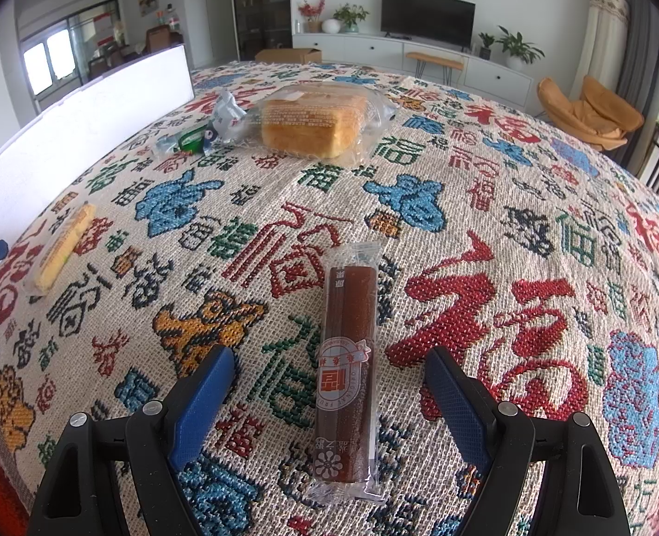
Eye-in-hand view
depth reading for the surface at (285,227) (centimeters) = 16.9
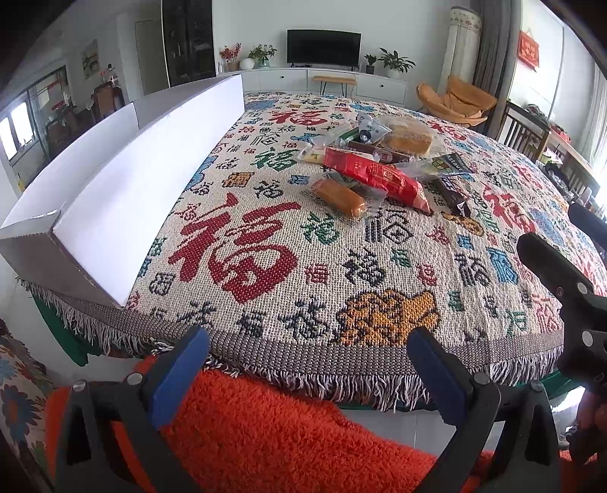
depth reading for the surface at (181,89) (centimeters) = 35.7
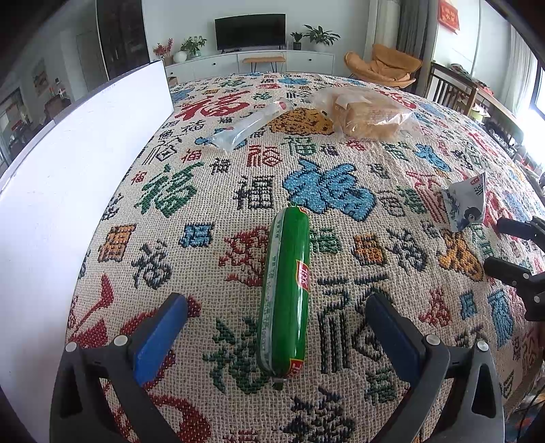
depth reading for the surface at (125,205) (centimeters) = 15.7
